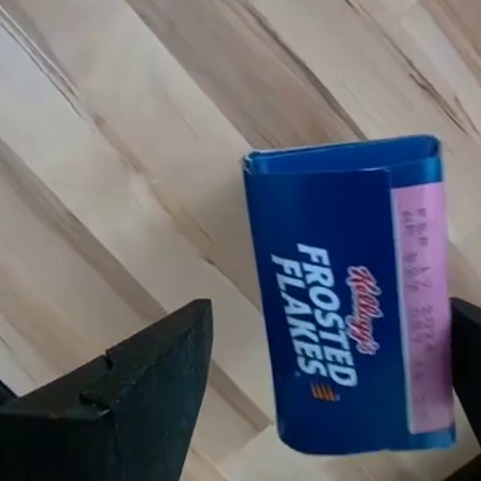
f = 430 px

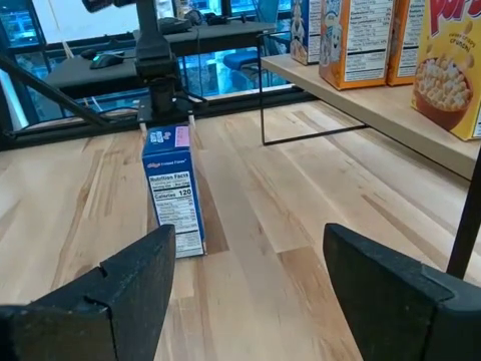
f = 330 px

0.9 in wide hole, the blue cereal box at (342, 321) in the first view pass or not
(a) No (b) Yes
(a)
